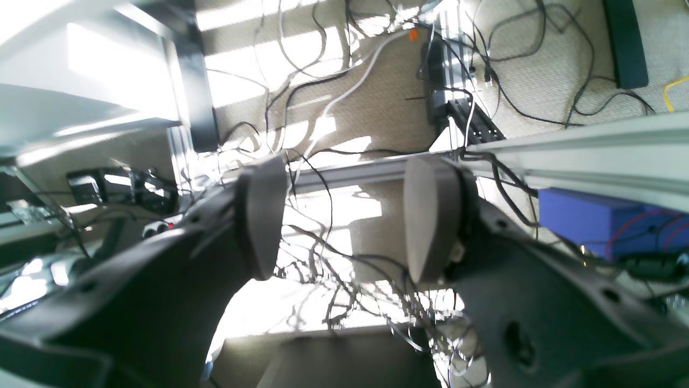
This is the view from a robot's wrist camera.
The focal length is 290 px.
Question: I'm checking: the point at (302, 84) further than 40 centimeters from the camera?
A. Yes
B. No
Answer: A.

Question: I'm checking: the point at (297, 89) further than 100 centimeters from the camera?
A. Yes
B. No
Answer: B.

